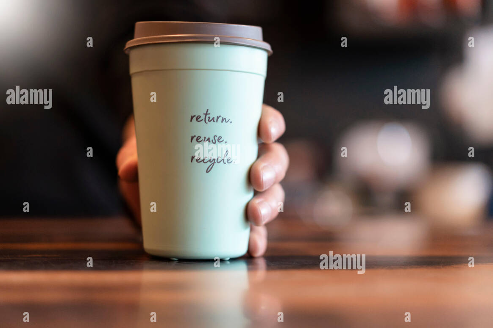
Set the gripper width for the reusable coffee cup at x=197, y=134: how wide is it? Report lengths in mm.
~75 millimeters.
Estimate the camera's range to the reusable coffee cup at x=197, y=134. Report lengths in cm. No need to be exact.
~47 centimeters.
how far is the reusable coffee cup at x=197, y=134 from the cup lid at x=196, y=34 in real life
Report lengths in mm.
~61 millimeters.
